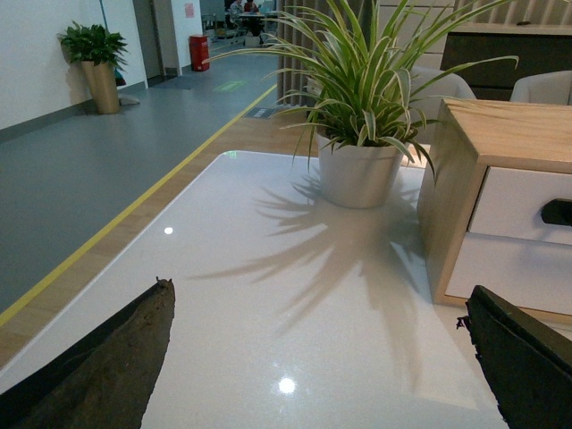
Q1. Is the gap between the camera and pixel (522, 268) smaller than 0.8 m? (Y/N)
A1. Y

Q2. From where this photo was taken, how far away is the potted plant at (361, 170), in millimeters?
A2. about 627 mm

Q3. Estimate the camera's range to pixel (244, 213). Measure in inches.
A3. about 26.5 in

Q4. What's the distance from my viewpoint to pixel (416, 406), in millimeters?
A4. about 355 mm

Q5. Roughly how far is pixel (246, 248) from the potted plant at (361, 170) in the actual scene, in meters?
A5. about 0.242 m

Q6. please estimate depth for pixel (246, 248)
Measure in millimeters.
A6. about 582 mm

